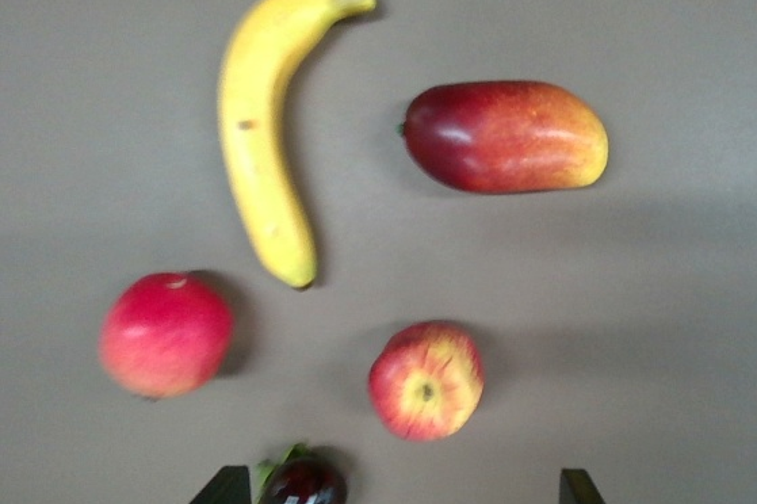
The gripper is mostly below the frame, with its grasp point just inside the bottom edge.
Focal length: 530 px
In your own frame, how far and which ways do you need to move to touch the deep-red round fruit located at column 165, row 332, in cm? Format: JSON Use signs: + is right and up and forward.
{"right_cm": -15.4, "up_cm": 2.8, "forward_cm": 15.3}

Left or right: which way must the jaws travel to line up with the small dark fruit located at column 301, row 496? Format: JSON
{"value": "left"}

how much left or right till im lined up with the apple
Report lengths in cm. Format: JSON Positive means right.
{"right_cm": 0.3}

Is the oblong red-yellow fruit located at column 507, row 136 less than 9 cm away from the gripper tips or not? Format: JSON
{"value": false}

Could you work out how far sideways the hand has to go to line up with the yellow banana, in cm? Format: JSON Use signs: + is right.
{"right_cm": -9.5}

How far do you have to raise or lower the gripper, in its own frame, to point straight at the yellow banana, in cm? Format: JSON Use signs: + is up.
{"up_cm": 15.0}

